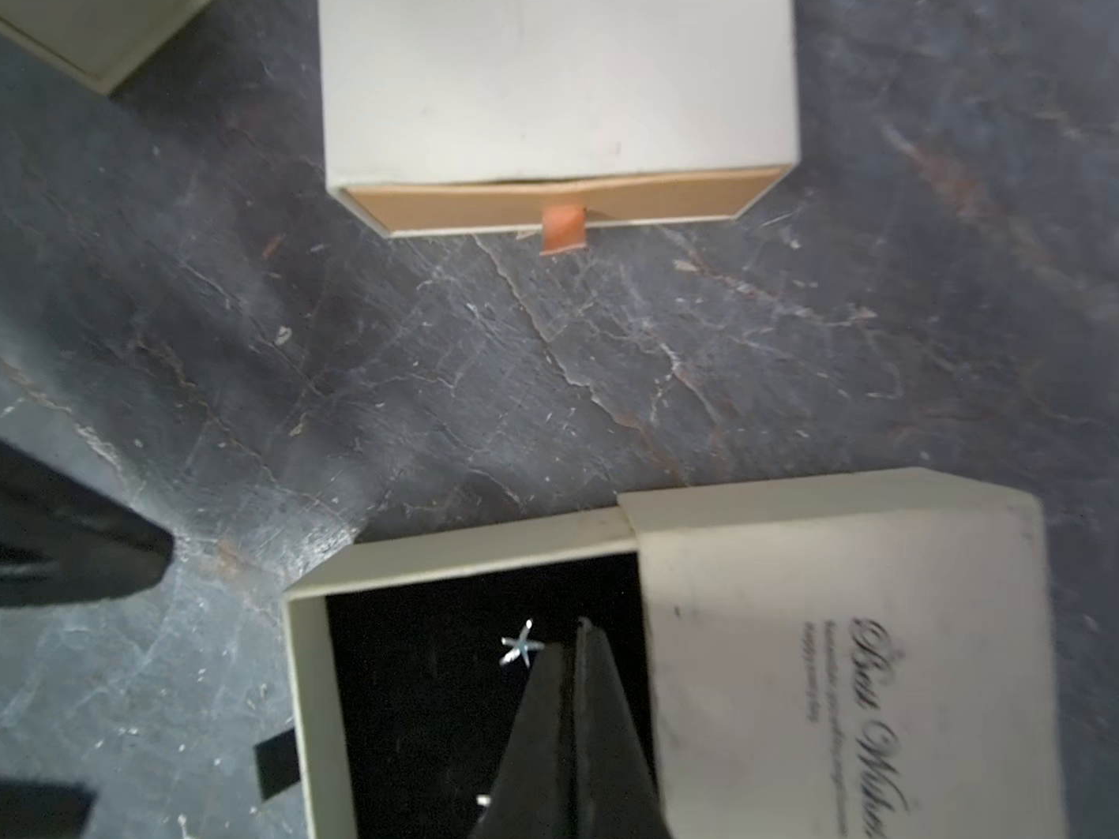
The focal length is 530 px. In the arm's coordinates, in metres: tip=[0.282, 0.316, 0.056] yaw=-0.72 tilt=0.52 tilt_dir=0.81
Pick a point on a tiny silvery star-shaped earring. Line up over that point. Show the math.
Tiny silvery star-shaped earring: pixel (516, 645)
Going straight down, the gripper lands at: (566, 637)
Error right in the picture ≈ -0.011 m
Error up in the picture ≈ -0.003 m
Picture right, in the arm's axes = (cos(yaw), sin(yaw)) = (cos(-0.72), sin(-0.72)) = (0.752, -0.659)
Picture up, in the arm's axes = (-sin(yaw), cos(yaw)) = (0.659, 0.752)
Move = error right · picture right + error up · picture up = -0.011 · (0.752, -0.659) + (-0.003) · (0.659, 0.752) = (-0.010, 0.005) m
New position = tip + move = (0.282, 0.316) + (-0.010, 0.005) = (0.272, 0.321) m
Distance to move = √((-0.010)² + 0.005²) = 0.011 m
Lined up already (within 0.02 m)? 0.011 < 0.02, so yes
